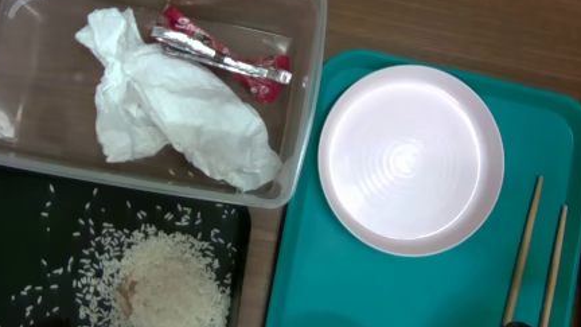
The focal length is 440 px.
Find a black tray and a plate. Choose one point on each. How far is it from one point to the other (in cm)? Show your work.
Black tray: at (19, 242), depth: about 40.8 cm
Plate: at (410, 141), depth: about 44.4 cm
Offset across the image: about 39.0 cm
Depth offset = 44.4 - 40.8 = 3.6 cm
Straight-line distance = sqrt(offset across the image^2 + depth offset^2) = sqrt(39.0^2 + 3.6^2) = 39.2 cm
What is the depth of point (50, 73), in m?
0.42
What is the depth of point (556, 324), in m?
0.45
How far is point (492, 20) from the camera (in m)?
0.47
